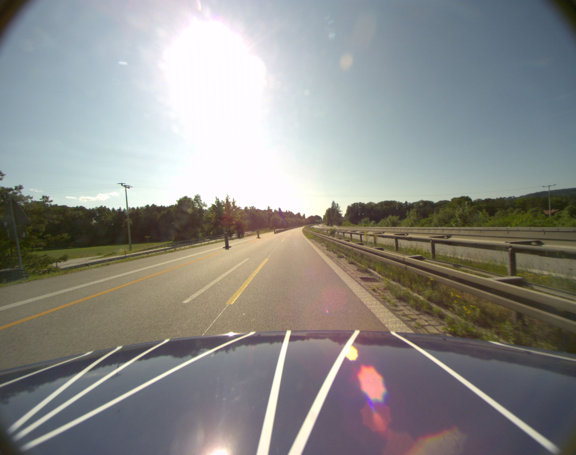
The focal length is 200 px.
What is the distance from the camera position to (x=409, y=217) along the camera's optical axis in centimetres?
3218

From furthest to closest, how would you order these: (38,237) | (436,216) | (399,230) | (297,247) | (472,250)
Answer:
1. (436,216)
2. (399,230)
3. (297,247)
4. (38,237)
5. (472,250)

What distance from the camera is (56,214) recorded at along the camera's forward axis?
31.3 feet

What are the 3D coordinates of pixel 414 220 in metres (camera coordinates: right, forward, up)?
(18.37, 29.65, 1.38)

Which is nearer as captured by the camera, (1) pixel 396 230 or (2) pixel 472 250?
(2) pixel 472 250

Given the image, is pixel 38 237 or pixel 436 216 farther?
pixel 436 216

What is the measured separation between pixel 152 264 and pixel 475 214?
94.1 ft

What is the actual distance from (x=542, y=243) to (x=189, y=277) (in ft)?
49.4

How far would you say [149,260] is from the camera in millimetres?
11445

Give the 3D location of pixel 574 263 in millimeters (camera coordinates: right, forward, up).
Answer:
(4203, 2978, -502)

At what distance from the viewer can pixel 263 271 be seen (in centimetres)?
771

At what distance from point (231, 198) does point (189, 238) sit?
29.3 m

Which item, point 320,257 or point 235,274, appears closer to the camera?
point 235,274

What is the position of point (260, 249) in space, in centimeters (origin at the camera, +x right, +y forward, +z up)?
(-220, 1528, -148)

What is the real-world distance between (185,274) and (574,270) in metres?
9.44

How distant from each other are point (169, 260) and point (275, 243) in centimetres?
1039

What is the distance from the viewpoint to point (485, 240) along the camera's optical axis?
11.8m

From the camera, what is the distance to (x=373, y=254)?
8454 millimetres

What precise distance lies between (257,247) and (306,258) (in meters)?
6.82

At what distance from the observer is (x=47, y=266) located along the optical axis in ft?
31.9

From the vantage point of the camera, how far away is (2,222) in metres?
7.21

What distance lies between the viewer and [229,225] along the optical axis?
121 feet

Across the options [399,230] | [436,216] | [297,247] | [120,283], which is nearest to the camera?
[120,283]
